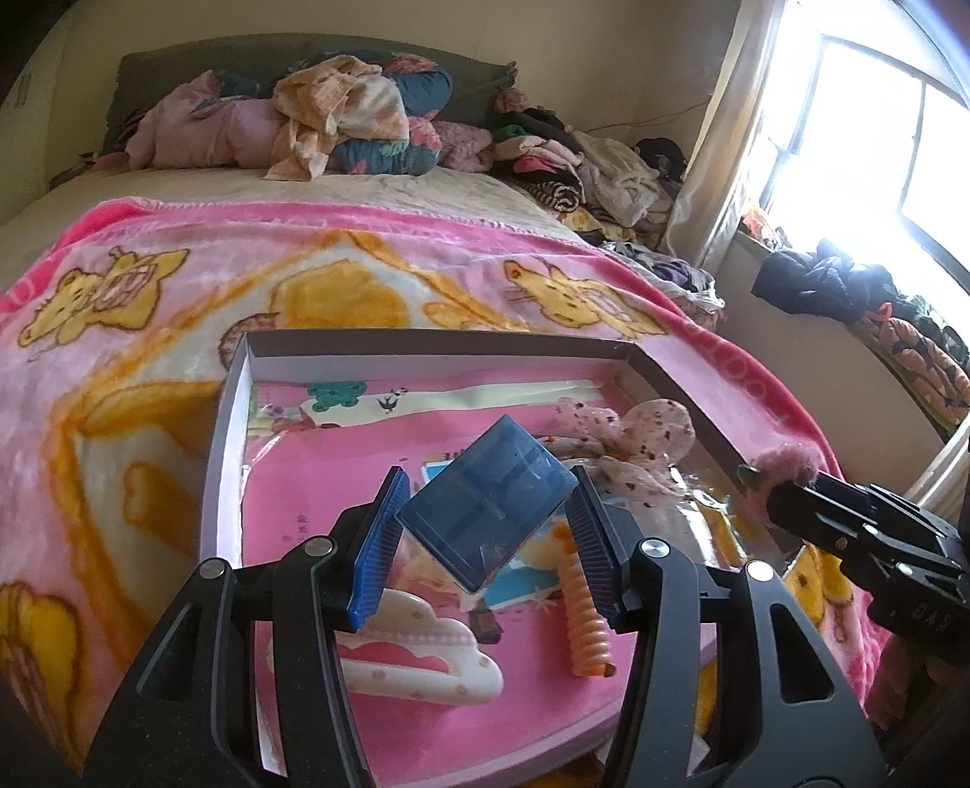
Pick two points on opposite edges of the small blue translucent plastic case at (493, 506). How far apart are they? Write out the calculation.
True span ≈ 2.8 cm
Endpoints: (450, 463), (526, 539)
Apparent span = sqrt((526 - 450)^2 + (539 - 463)^2) = 107 px
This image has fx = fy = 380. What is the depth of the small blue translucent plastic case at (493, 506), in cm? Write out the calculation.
Distance = focal length * true span / apparent span = 380 * 2.8 / 107 = 9.9 cm
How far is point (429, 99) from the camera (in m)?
0.955
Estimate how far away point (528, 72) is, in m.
1.551
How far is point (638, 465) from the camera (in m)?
0.184
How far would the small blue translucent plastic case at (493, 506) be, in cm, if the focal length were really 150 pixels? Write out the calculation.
Distance = focal length * true span / apparent span = 150 * 2.8 / 107 = 3.9 cm
